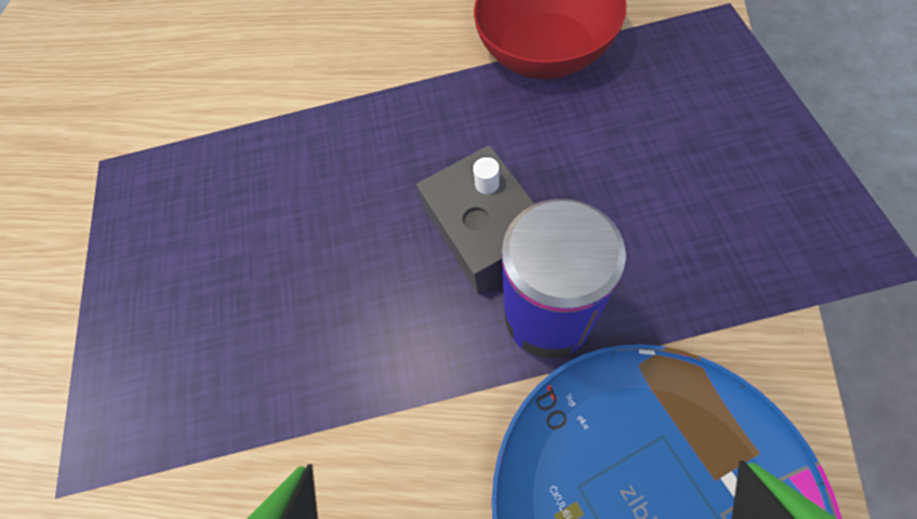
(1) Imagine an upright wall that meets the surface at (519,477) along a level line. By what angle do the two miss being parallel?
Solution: 63 degrees
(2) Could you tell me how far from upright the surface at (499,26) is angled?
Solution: 40 degrees
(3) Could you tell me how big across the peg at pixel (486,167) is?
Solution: 2 cm
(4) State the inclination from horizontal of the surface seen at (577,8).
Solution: 50 degrees
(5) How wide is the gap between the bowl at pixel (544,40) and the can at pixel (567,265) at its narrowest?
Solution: 18 cm
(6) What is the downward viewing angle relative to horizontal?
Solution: 65 degrees
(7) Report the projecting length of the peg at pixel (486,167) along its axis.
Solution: 2 cm
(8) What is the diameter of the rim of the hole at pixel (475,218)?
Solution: 2 cm
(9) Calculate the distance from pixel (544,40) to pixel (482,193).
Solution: 21 cm
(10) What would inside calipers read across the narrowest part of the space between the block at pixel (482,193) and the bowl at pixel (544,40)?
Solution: 9 cm
